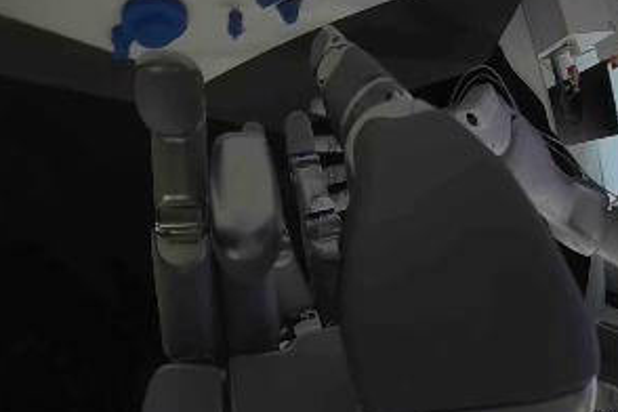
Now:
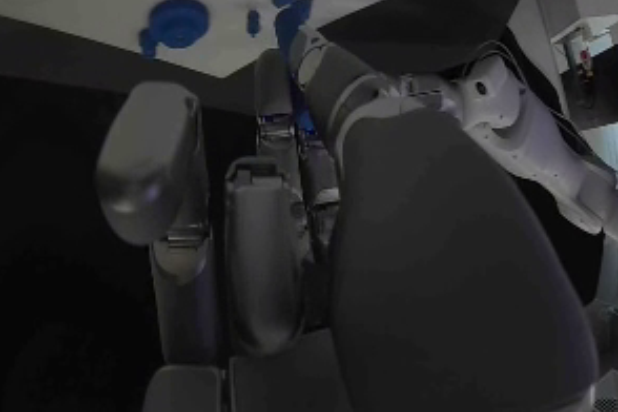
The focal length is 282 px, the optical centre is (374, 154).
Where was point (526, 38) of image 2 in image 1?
[515, 54]
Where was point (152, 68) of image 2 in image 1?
[127, 68]
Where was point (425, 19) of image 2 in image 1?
[418, 29]
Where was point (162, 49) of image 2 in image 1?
[136, 49]
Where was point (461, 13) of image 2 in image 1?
[455, 24]
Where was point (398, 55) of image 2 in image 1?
[388, 66]
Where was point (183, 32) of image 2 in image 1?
[159, 31]
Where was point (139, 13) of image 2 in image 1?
[112, 7]
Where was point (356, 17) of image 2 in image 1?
[346, 24]
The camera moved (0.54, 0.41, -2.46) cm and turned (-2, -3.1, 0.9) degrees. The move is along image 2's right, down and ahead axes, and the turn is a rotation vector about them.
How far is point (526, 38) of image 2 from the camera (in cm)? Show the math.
Match in image 1: (515, 54)
Lens distortion: too large to triangulate
Depth by eye ≈ 143.7 cm
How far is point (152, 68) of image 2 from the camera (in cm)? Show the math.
Match in image 1: (127, 68)
Lens distortion: too large to triangulate
Depth by eye ≈ 28.6 cm
